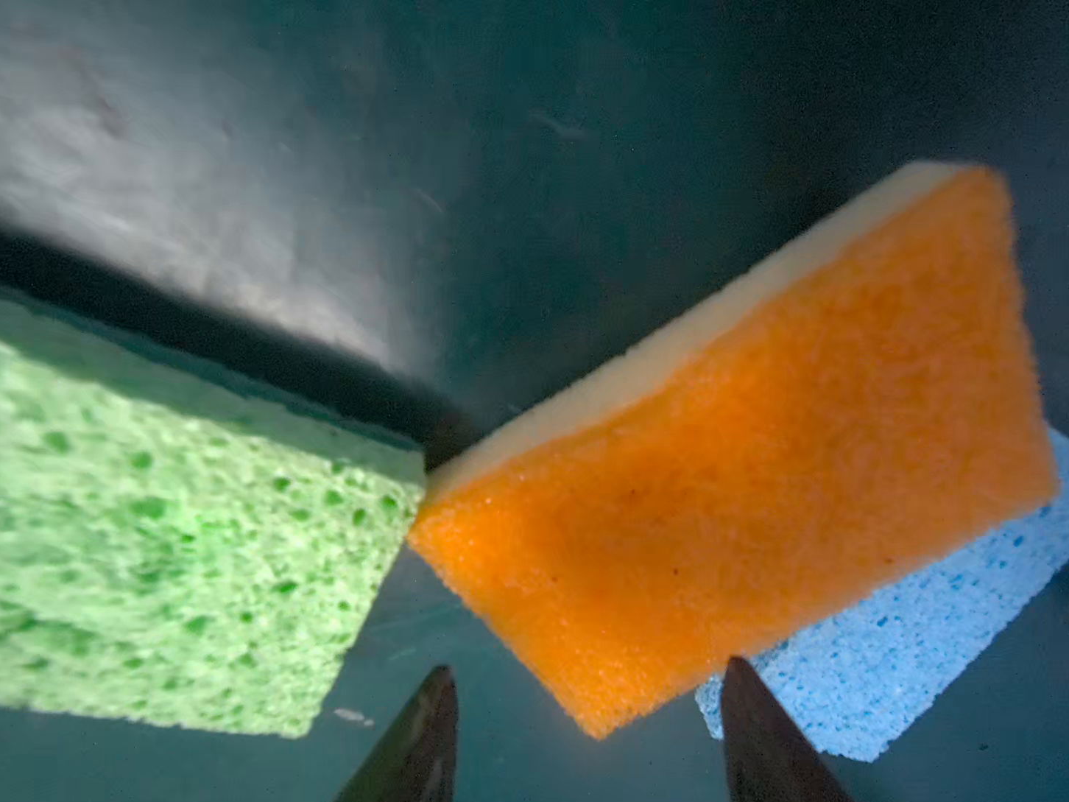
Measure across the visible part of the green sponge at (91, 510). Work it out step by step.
Actual size: about 7.1 cm
Opposite edges: (18, 709), (153, 346)
Size in the image = sqrt((153 - 18)^2 + (709 - 346)^2) = 387 px
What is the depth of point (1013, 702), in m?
0.21
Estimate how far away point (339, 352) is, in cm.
9.7
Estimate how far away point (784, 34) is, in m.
0.09
